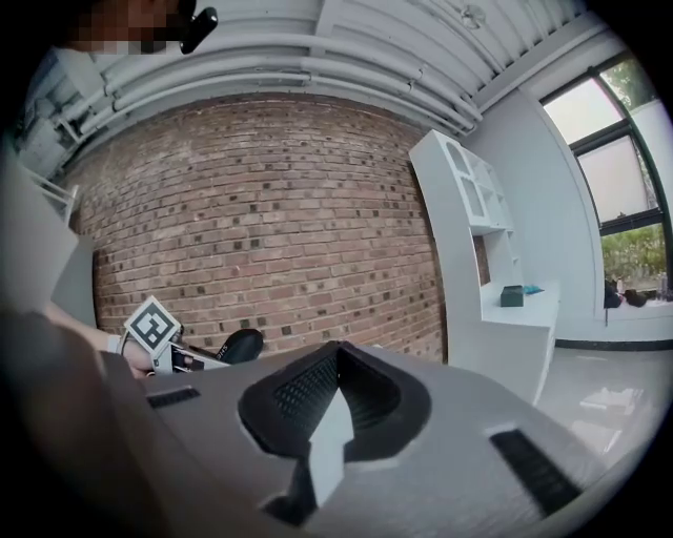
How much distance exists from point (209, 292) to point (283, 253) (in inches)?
14.99

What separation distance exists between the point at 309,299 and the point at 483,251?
4.990 ft

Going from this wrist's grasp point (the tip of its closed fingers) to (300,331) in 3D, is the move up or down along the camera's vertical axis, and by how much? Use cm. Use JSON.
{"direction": "down", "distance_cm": 24.6}

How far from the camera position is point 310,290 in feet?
2.35

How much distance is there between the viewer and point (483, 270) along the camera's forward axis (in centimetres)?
110.4

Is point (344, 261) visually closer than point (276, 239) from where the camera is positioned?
No

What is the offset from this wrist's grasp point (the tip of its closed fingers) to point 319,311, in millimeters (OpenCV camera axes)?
(-86, 160, 610)

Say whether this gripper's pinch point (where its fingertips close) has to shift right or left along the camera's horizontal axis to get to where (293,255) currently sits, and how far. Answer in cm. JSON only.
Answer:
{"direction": "left", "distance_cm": 20.1}

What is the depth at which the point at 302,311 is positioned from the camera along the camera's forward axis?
0.69m

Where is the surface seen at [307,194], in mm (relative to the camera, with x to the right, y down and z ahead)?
(-161, -365, 764)

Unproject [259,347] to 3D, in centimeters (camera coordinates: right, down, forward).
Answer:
(-15.0, 15.3, 26.0)

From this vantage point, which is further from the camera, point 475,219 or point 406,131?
point 406,131

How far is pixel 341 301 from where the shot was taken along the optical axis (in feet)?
2.47

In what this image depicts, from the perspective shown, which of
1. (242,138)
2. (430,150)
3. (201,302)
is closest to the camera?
(201,302)

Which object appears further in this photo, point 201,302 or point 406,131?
point 406,131

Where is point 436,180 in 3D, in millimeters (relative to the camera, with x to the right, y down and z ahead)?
(593, -522, 802)

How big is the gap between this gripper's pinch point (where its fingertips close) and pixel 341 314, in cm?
66.5

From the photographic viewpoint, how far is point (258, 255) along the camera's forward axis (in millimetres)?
665

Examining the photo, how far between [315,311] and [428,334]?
0.74m

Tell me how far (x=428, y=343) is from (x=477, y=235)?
103.9 cm

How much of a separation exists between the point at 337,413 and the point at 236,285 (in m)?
0.62

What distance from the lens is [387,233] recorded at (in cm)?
87.7

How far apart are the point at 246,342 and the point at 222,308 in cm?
49.3

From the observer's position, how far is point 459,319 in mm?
784

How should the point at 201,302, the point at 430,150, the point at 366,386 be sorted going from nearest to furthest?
1. the point at 366,386
2. the point at 201,302
3. the point at 430,150

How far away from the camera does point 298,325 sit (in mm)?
681

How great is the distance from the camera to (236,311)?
60.9cm
